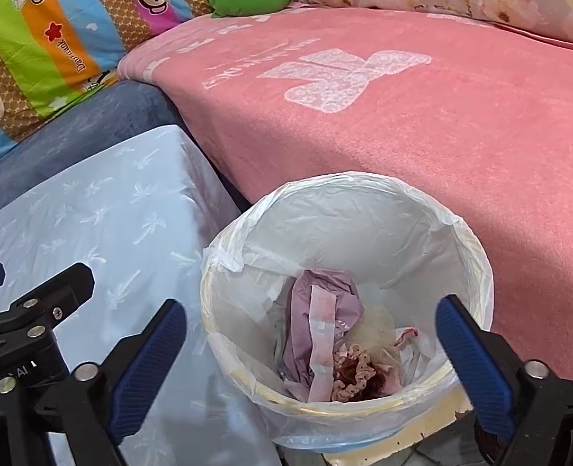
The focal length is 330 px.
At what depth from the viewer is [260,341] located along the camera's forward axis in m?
0.362

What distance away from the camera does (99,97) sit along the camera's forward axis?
36.75 inches

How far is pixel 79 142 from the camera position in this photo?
2.344 feet

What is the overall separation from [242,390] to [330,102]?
36.1 centimetres

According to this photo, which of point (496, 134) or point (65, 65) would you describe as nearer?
point (496, 134)

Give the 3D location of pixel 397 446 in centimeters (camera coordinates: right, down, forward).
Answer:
(14.3, 29.2, 35.8)

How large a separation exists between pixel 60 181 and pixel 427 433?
75.7cm

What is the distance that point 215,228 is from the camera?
431 mm

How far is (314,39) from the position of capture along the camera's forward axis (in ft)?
2.122

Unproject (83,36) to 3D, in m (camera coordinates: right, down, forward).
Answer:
(-0.708, -0.647, 0.808)

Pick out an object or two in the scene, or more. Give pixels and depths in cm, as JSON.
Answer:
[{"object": "white-lined waste bin", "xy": [416, 209], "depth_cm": 31.2}, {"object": "pink blanket", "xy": [469, 135], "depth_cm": 32.1}]

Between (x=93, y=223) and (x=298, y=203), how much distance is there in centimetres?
29.5

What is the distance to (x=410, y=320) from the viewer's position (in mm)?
418

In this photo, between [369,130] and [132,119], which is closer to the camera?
[369,130]

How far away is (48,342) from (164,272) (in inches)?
9.81

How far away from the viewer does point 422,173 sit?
0.988ft

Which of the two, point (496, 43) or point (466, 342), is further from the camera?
point (496, 43)

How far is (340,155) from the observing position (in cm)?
36.8
